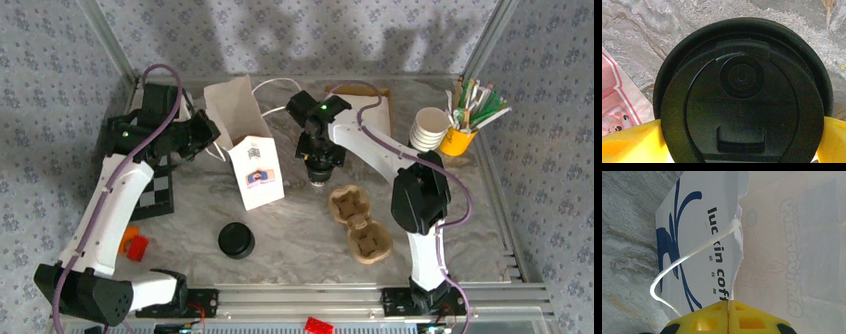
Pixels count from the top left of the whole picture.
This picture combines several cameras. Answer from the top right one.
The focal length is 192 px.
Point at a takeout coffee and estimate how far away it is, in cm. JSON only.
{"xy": [741, 94], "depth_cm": 8.0}
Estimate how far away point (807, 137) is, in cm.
8.3
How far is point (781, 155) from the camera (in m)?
0.09
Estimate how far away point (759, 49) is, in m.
0.07
